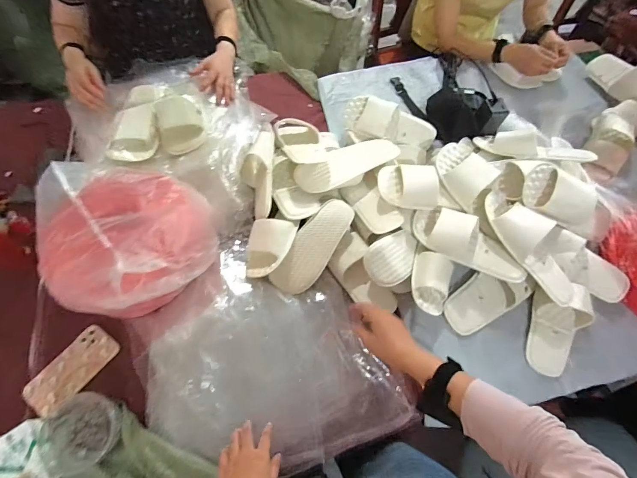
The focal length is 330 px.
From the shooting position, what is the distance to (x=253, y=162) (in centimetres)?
80.2

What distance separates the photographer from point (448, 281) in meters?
0.685

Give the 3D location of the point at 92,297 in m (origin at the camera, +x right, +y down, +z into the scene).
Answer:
(-0.356, 0.092, 0.515)

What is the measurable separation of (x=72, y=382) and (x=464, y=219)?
0.819 m

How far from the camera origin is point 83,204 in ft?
1.941

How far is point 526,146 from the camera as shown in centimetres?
71.0

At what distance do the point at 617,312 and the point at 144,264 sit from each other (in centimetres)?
92.5

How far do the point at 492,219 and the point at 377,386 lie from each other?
40.6 cm

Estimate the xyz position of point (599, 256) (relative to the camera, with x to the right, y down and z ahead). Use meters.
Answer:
(0.613, 0.039, 0.715)

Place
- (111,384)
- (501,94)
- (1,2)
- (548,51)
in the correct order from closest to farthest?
(111,384) < (548,51) < (501,94) < (1,2)

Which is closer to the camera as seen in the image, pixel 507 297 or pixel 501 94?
pixel 507 297

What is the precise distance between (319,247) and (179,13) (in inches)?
30.10

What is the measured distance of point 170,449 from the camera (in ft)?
1.757

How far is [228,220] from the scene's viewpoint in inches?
30.24

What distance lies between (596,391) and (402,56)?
139.4cm

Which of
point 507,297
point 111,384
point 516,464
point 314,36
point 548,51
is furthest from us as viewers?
point 314,36

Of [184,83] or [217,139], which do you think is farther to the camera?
[184,83]

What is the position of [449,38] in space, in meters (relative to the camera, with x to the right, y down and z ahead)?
(0.399, -0.612, 1.000)

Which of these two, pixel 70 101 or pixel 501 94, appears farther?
pixel 501 94

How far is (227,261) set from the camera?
0.719 metres

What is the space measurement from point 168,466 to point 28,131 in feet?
2.897

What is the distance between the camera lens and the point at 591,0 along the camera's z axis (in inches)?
48.55

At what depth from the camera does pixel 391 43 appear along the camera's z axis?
1.365 m
